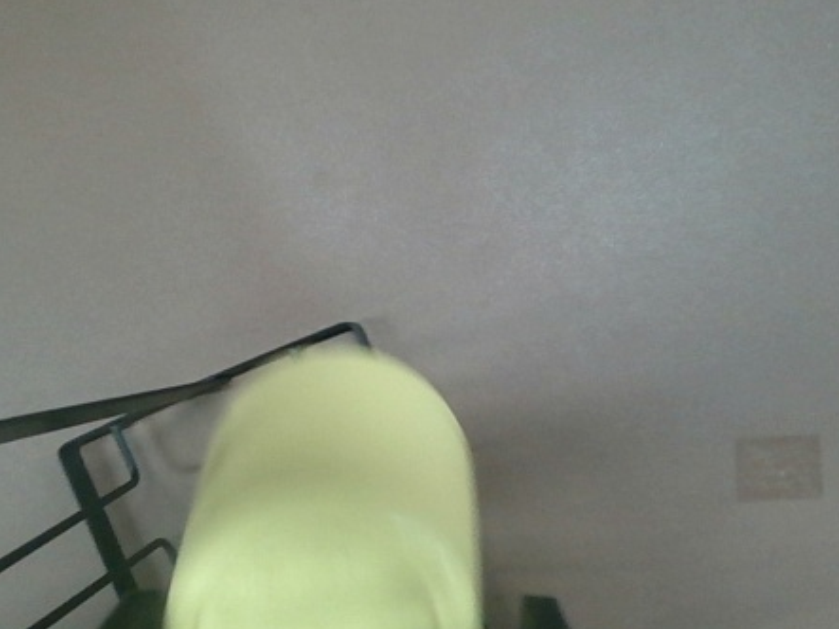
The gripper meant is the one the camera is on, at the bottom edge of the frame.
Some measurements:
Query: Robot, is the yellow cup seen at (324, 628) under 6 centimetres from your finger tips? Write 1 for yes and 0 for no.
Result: 1
